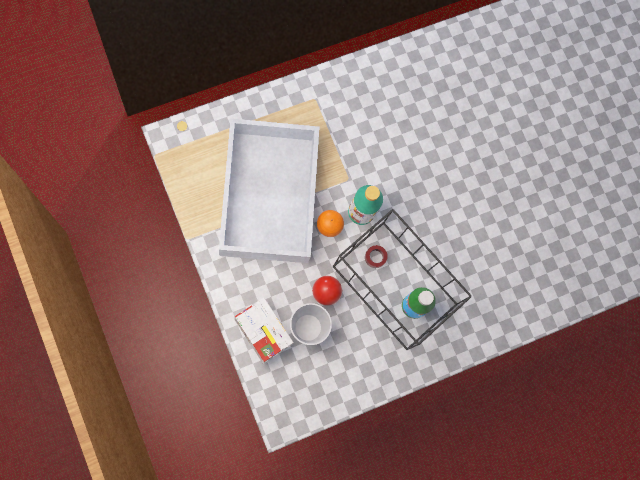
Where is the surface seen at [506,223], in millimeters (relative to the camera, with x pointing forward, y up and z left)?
(2103, 39, -435)

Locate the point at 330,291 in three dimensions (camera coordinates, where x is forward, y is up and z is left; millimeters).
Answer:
(1964, -112, -23)

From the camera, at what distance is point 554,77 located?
219.1 cm

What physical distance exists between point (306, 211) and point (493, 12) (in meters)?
0.69

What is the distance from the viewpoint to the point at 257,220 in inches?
80.54

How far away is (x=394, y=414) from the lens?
267.3cm

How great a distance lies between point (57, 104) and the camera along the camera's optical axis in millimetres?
2772

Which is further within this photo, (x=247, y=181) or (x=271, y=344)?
(x=247, y=181)

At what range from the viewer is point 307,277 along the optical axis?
6.669ft

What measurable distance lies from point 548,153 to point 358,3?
827mm

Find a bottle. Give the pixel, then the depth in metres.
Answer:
(418,303), 1.928 metres

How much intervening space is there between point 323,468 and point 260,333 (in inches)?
33.17

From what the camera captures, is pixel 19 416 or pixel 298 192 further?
pixel 19 416

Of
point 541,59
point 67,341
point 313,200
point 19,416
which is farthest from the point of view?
point 19,416

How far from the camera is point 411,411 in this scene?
2.68m

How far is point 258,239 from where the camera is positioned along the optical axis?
80.19 inches

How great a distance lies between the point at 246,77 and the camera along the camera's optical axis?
9.341ft

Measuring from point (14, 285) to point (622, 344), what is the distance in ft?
6.06
